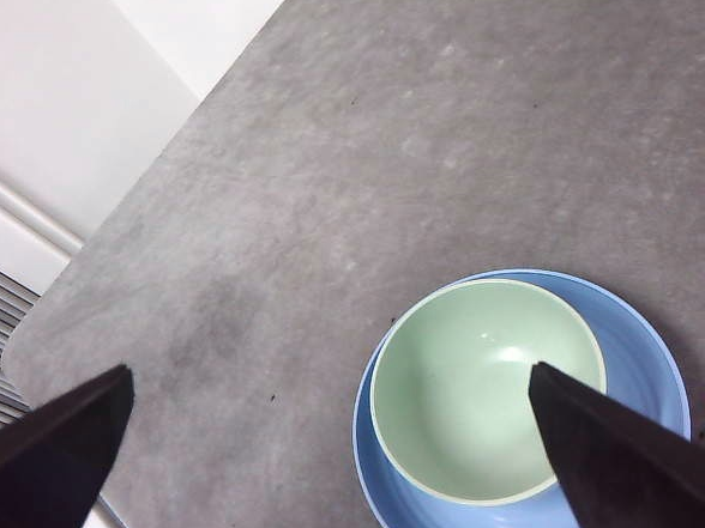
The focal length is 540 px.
Operator: How would the gripper need to translate, in its own coordinates, for its tips to touch the green bowl seen at <486, 384> (centimetres)? A rough figure will do. Answer in a sentence.
Robot: The TCP reaches the green bowl seen at <486, 384> after a tool-frame translation of 10 cm to the right, 14 cm down and 20 cm forward.
Operator: How far away along the pointing direction is the blue plate seen at <645, 353> from the gripper fingertips (centimetres)? A rough figure will do. Answer in a sentence.
Robot: In the gripper's forward direction, the gap from the tips to the blue plate seen at <645, 353> measures 17 cm.
Operator: Compared with the jaws, is the blue plate seen at <645, 353> on the left or the right? Answer in a sentence.
Robot: Relative to the gripper, the blue plate seen at <645, 353> is on the right.
